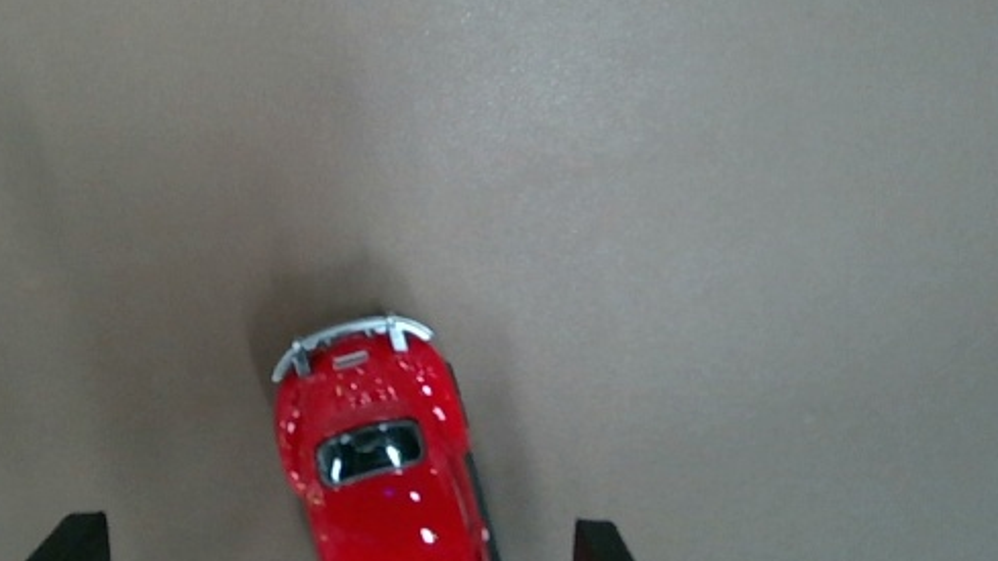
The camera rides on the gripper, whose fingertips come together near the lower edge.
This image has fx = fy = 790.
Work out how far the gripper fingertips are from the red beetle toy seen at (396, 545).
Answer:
~1.6 cm
